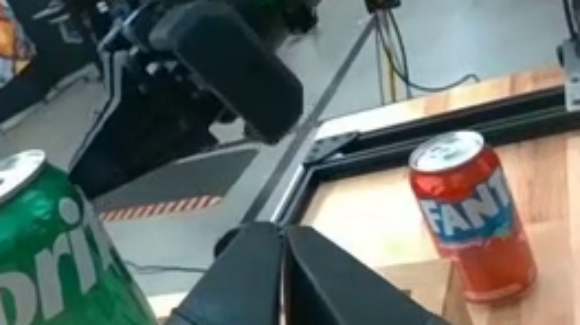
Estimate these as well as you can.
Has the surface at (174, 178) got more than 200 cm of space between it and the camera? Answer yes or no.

Yes

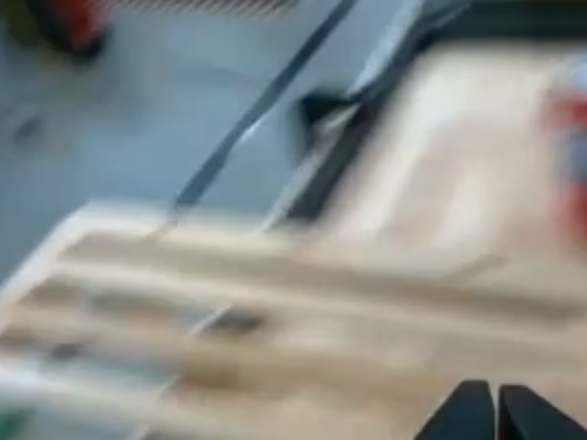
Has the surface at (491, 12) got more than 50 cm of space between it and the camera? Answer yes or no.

Yes

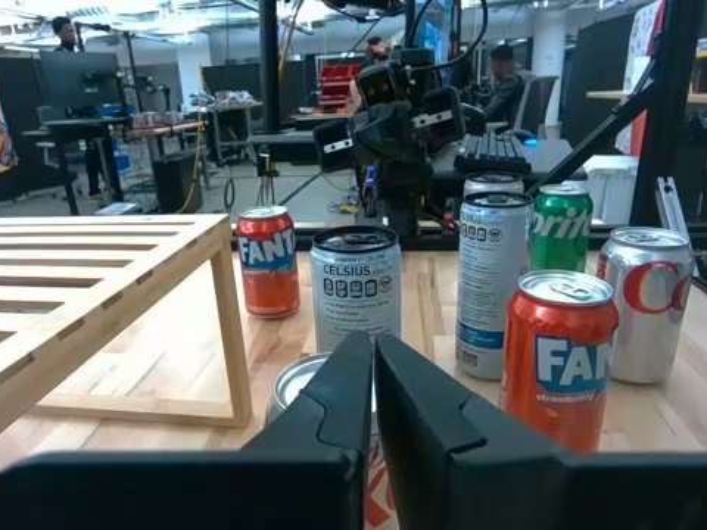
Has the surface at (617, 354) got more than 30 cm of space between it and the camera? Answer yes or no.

Yes

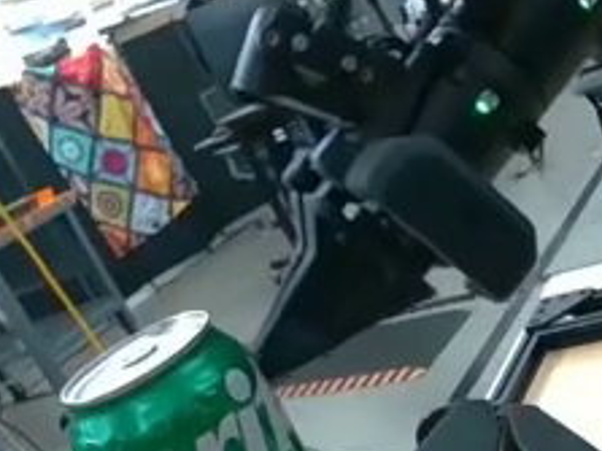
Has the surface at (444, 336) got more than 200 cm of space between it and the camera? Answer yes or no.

Yes

